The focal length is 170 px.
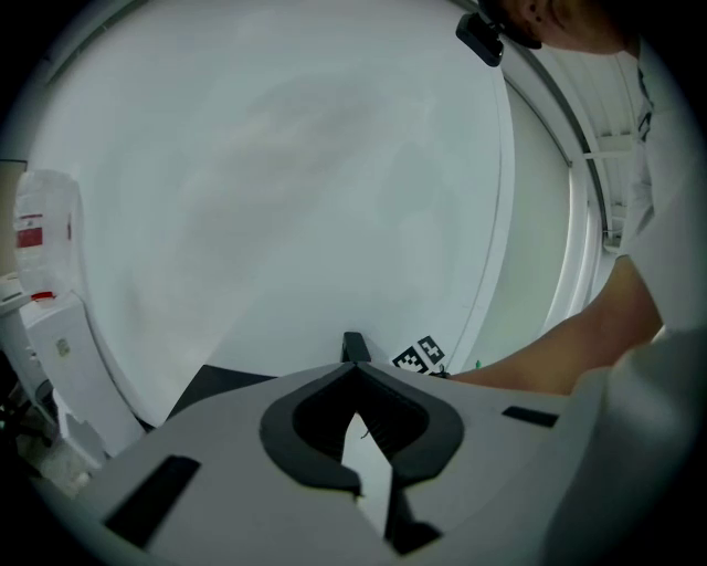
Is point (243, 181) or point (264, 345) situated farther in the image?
point (264, 345)

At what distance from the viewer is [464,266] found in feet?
1.416

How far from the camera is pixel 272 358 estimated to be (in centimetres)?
38.3

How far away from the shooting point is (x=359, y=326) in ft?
1.333

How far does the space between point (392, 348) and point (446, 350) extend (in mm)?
224

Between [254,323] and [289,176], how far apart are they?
333mm

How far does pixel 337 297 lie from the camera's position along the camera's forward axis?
0.376 metres

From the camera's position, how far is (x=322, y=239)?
337mm

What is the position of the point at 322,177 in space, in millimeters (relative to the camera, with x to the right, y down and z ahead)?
(-65, -214, 305)

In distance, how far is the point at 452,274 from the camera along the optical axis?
428 mm

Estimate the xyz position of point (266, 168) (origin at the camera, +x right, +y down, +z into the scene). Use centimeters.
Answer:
(-17.7, -23.1, 27.7)

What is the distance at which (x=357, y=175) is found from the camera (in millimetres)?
317

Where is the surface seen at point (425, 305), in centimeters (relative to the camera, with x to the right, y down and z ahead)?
(19.6, 6.4, 43.3)

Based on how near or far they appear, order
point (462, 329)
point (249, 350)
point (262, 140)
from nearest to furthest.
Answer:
point (262, 140) → point (249, 350) → point (462, 329)

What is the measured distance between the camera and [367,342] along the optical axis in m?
0.422

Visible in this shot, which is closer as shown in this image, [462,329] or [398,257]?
[398,257]

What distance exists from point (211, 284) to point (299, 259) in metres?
0.216

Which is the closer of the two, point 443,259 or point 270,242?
point 270,242

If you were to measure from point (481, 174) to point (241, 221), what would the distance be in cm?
64.1

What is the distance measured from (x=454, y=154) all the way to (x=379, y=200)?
0.886 feet

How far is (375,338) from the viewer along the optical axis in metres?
0.425

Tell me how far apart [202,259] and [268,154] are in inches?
10.47

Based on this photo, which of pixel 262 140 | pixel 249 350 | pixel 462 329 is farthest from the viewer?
pixel 462 329
